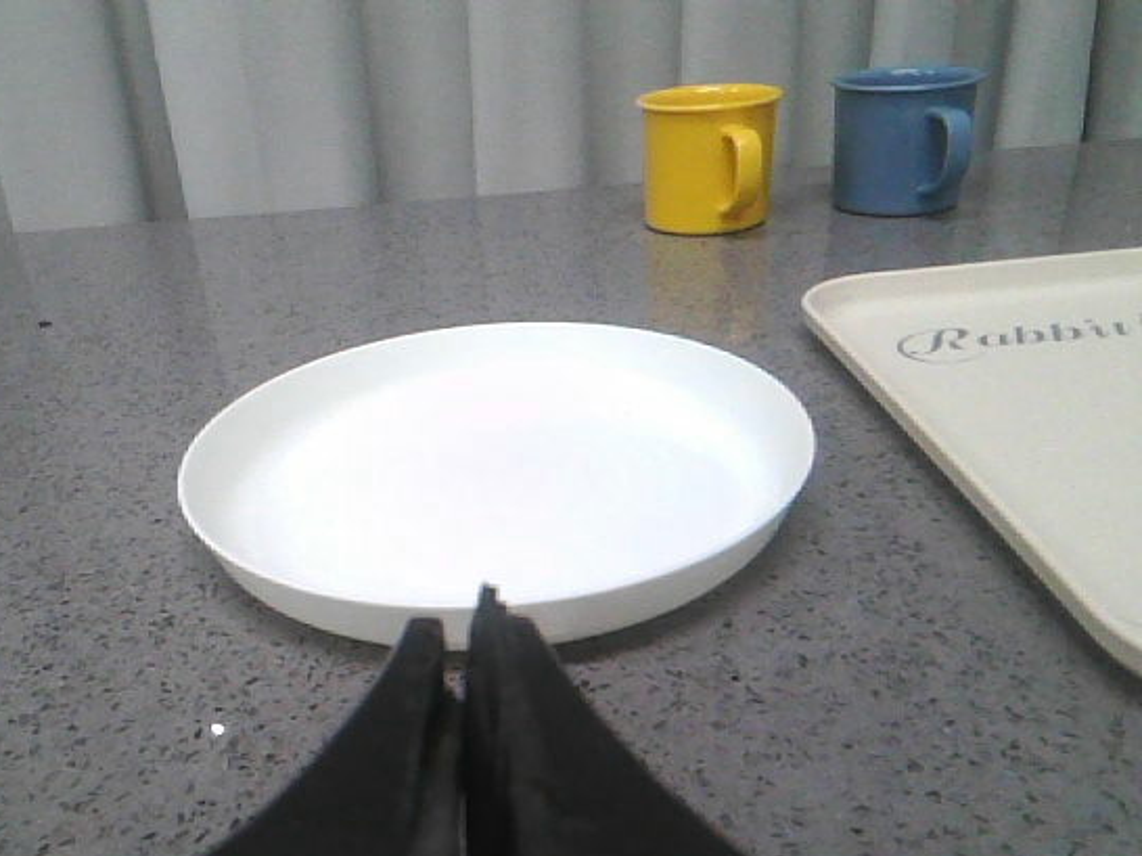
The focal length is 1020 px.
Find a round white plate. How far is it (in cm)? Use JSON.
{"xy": [494, 467], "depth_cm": 32.7}
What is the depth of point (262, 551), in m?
0.283
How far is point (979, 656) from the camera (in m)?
0.227
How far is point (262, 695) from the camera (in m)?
0.236
